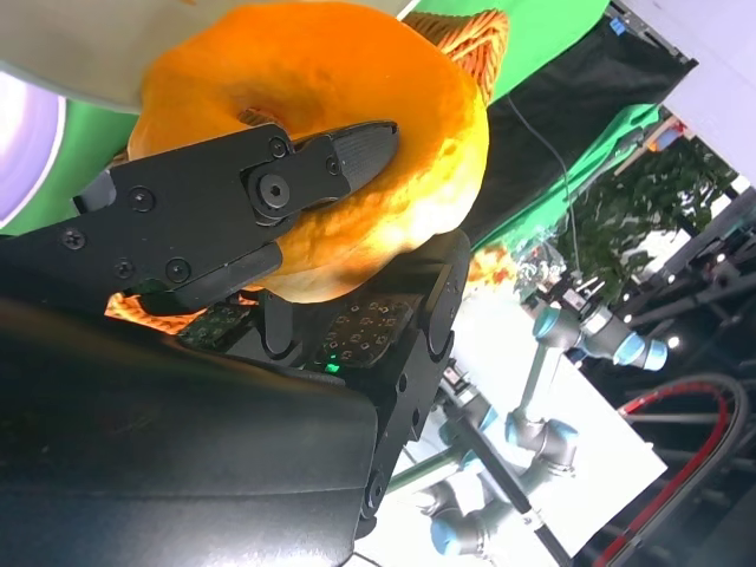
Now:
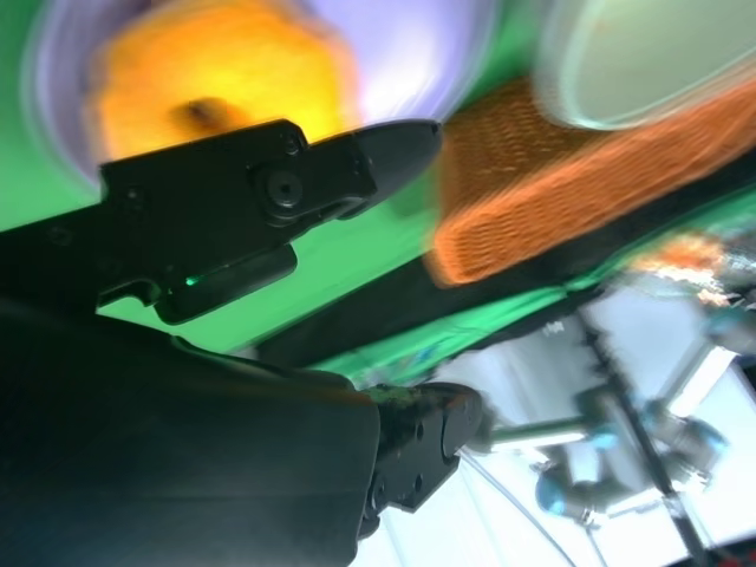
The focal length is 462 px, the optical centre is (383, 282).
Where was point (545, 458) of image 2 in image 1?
[432, 500]
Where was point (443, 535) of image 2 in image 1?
out of view
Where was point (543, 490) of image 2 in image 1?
[437, 534]
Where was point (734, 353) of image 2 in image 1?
[560, 350]
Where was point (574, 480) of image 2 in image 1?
[463, 512]
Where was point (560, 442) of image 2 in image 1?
[440, 479]
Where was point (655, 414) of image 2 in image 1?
[515, 424]
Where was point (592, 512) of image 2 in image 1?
[486, 540]
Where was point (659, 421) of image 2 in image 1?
[521, 430]
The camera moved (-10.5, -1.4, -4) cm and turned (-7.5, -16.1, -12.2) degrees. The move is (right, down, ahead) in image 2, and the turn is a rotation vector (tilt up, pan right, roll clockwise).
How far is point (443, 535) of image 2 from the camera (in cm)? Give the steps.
In image 1: out of view, so can't triangulate
Estimated depth ≈ 181.6 cm
